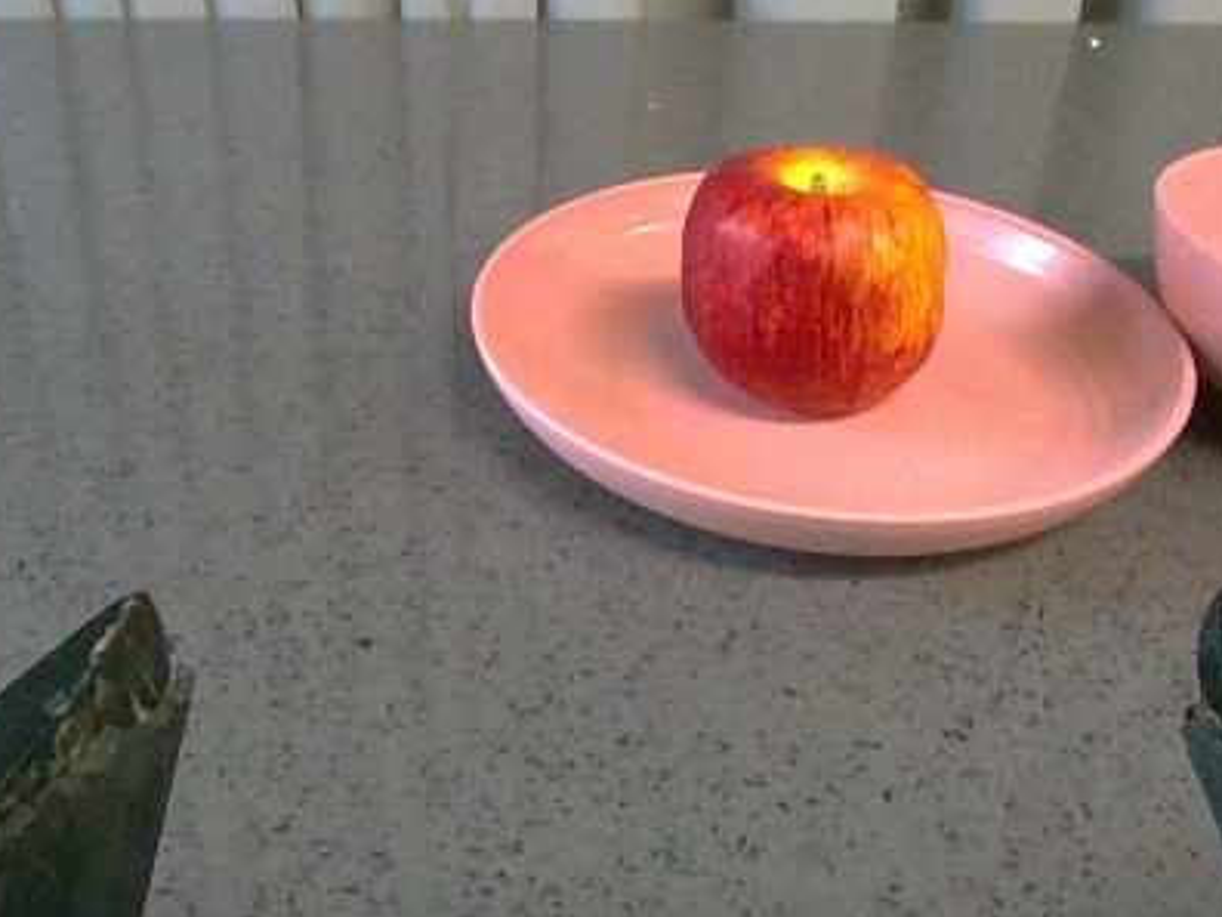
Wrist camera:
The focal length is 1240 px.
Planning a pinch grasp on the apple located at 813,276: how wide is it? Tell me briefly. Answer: roughly 0.06 metres
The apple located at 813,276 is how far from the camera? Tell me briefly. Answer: I'd say 0.30 metres.
